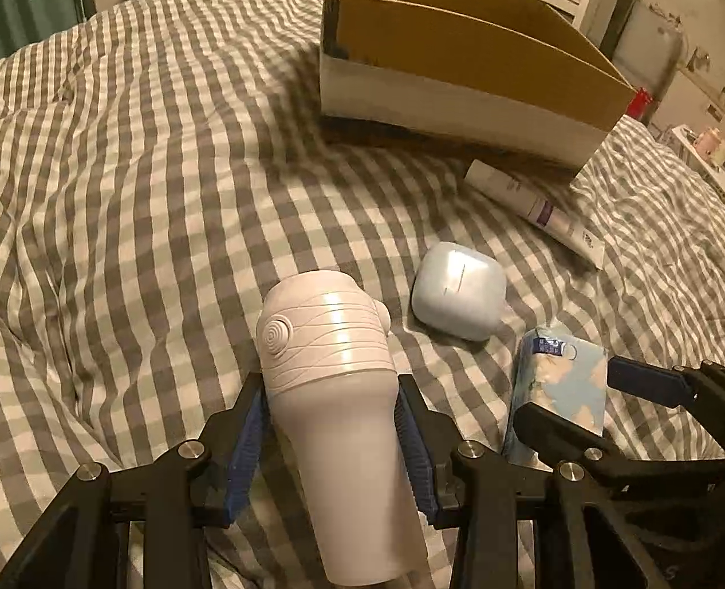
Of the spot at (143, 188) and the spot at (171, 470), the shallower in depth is the spot at (171, 470).
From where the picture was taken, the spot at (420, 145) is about 23.2 cm away.
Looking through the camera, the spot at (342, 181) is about 19.8 cm away.
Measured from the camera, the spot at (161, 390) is 12.7 cm away.
